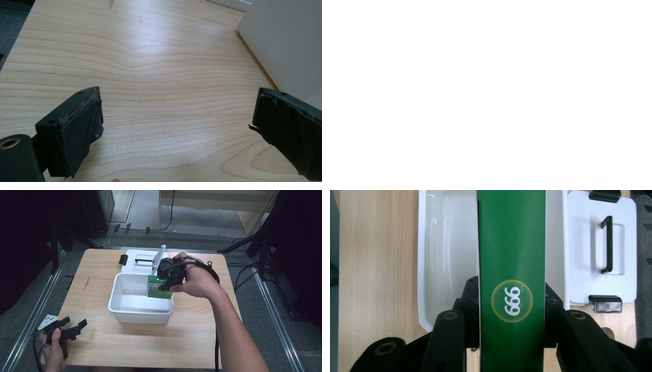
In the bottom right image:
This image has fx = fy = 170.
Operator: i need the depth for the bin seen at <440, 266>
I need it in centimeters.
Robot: The depth is 30 cm.
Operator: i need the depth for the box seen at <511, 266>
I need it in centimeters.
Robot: The depth is 7 cm.
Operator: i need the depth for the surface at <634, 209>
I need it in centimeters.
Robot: The depth is 35 cm.
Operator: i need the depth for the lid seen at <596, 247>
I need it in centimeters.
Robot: The depth is 33 cm.
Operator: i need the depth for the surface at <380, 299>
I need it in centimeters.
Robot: The depth is 28 cm.
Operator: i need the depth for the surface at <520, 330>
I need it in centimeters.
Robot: The depth is 7 cm.
